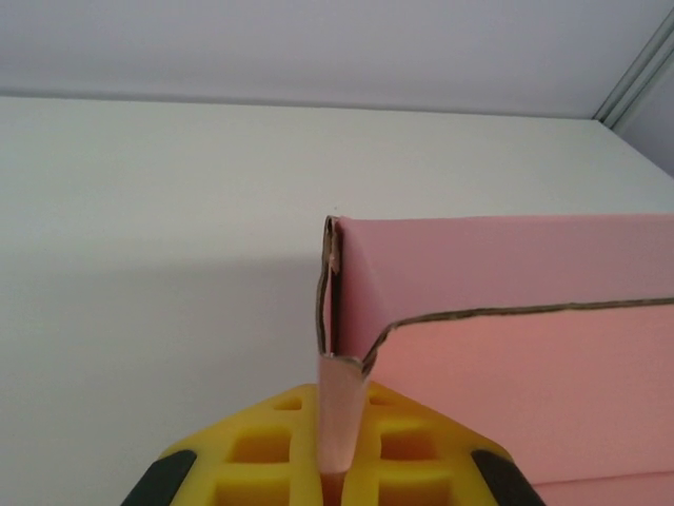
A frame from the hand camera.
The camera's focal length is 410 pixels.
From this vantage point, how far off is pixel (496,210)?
418mm
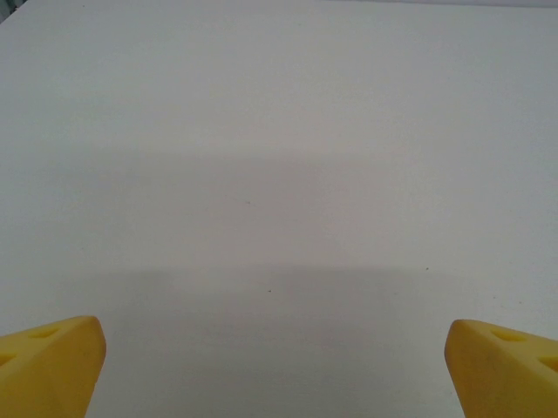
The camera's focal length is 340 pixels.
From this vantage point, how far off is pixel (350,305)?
162mm
